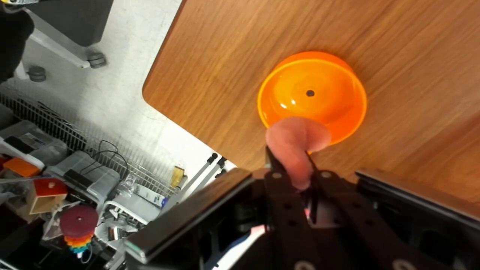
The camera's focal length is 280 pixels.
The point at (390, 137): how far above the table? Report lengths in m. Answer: Approx. 0.000 meters
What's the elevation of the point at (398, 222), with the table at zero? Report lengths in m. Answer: Approx. 0.165 meters
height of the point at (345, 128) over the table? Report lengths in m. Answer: Approx. 0.022 meters
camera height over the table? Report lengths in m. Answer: Approx. 0.253 meters
